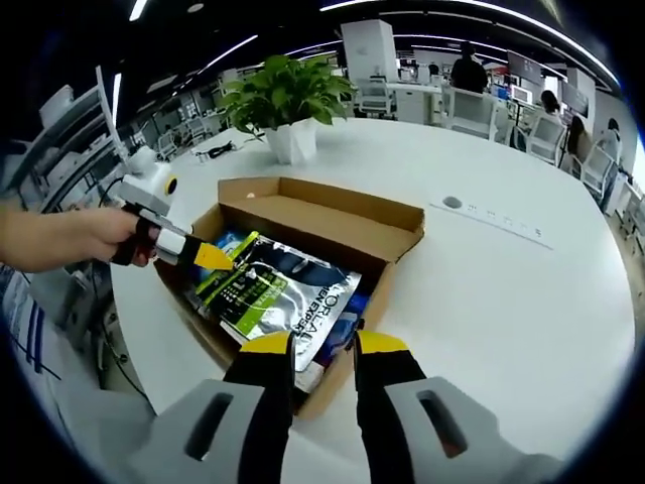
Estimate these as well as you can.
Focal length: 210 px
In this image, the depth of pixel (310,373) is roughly 14.9 centimetres.
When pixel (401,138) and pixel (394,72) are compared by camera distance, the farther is pixel (394,72).
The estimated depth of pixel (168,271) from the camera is 26.7 centimetres.
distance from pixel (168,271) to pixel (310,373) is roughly 26.8 centimetres
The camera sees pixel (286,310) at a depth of 19.5 centimetres.
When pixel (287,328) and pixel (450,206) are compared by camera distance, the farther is pixel (450,206).
